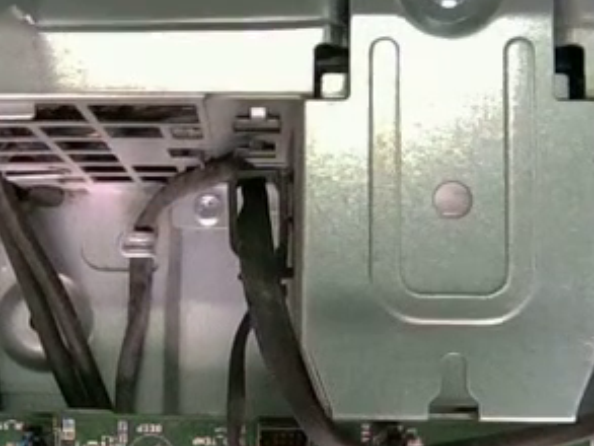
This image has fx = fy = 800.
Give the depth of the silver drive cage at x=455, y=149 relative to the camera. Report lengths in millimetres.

Close to 135 millimetres.

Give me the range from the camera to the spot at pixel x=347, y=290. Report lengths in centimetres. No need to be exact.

13 centimetres or so.

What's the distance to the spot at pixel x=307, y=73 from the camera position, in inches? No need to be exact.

Close to 5 inches.

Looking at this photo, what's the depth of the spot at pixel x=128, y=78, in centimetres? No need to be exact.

I'd say 14 centimetres.

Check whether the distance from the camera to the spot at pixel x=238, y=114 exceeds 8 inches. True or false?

False.

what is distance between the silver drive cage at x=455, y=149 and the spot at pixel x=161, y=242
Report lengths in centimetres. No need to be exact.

Roughly 11 centimetres in a straight line.

